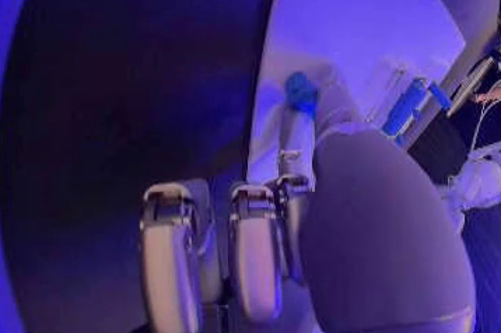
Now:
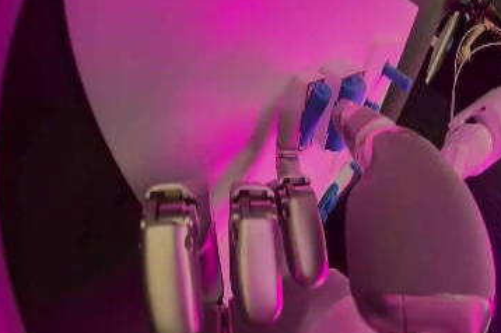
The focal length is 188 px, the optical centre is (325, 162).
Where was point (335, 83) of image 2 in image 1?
[408, 78]
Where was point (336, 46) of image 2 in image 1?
[411, 51]
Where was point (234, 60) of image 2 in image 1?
[364, 26]
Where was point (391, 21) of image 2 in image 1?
[446, 48]
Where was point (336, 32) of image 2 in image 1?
[415, 41]
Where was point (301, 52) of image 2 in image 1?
[394, 44]
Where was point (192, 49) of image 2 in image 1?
[350, 1]
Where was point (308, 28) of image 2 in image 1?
[404, 29]
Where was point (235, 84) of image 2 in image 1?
[356, 44]
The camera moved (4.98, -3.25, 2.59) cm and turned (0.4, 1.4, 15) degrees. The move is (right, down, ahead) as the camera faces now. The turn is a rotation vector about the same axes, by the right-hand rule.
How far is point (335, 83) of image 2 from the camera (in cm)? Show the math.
Same point in image 1: (408, 78)
Lens distortion: too large to triangulate
Estimated depth ≈ 14.3 cm
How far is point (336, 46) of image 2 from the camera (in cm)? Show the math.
Same point in image 1: (411, 51)
Lens distortion: too large to triangulate
Estimated depth ≈ 14.9 cm
